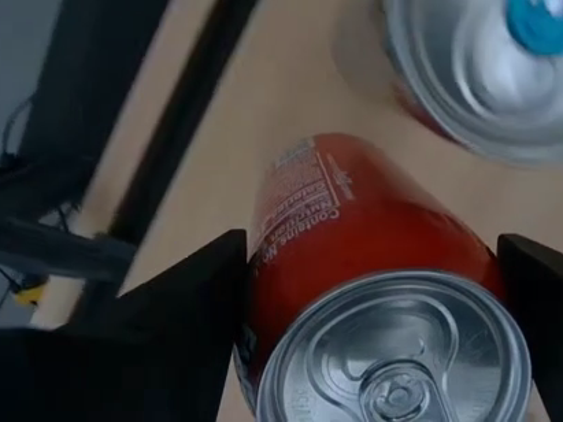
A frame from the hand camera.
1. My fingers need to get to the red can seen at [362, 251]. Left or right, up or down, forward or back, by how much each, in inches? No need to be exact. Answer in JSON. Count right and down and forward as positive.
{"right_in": 0, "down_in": -1, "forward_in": -1}
